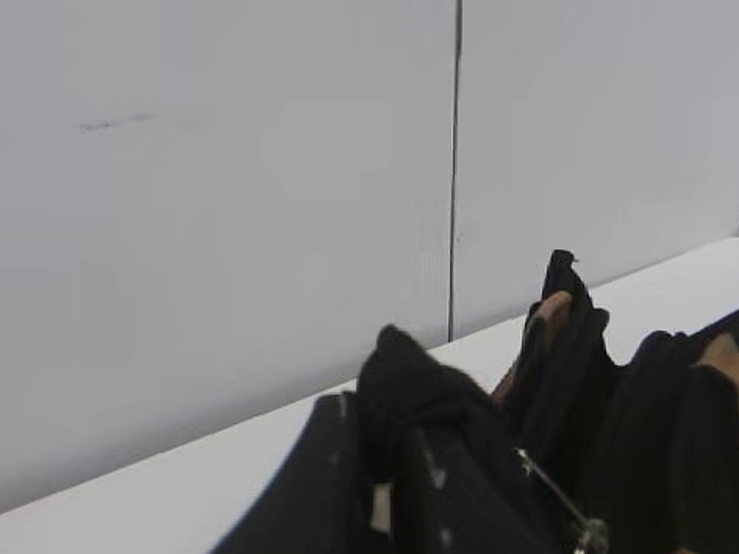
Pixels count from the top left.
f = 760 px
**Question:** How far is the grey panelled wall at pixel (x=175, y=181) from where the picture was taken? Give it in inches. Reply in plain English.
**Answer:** Seen from the camera, the grey panelled wall at pixel (x=175, y=181) lies at a depth of 18.0 in.

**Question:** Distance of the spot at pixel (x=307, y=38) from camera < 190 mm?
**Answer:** no

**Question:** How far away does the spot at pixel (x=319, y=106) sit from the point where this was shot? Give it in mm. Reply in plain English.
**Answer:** The spot at pixel (x=319, y=106) has a depth from the camera of 493 mm.

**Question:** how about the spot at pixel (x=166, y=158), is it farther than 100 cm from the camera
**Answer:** no

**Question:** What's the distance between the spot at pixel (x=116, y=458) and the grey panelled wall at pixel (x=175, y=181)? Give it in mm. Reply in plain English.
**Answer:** The actual distance between the spot at pixel (x=116, y=458) and the grey panelled wall at pixel (x=175, y=181) is close to 184 mm.

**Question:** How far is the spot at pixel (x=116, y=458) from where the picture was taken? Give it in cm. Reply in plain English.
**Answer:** The depth of the spot at pixel (x=116, y=458) is 49.9 cm.

